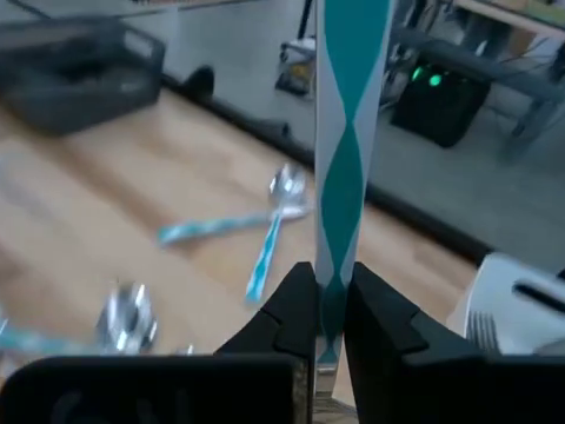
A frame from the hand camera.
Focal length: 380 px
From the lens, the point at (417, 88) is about 2547 mm away.
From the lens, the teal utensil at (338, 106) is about 65 mm away.
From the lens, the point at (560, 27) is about 2237 mm away.
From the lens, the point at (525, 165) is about 2608 mm away.
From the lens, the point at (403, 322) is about 70 mm away.
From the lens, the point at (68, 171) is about 421 mm away.
